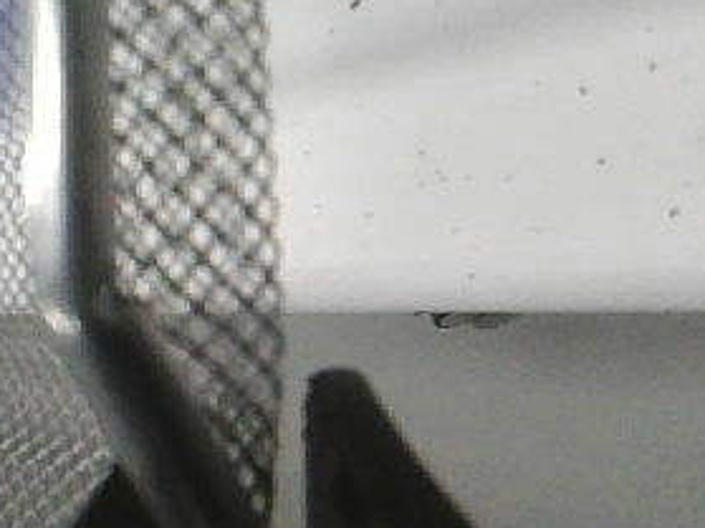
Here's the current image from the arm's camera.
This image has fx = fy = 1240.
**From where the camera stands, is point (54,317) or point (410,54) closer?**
In the depth comparison of point (54,317) and point (410,54), the closer one is point (54,317).

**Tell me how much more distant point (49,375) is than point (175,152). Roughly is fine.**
Seen from the camera, point (49,375) lies further off than point (175,152) by about 12 centimetres.

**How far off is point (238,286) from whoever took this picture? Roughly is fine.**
In this image, the depth of point (238,286) is roughly 10 centimetres.

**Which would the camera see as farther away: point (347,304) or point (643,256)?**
Depth comparison of point (347,304) and point (643,256): the farther is point (347,304).

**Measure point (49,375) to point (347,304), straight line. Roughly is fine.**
The distance from point (49,375) to point (347,304) is 7 centimetres.

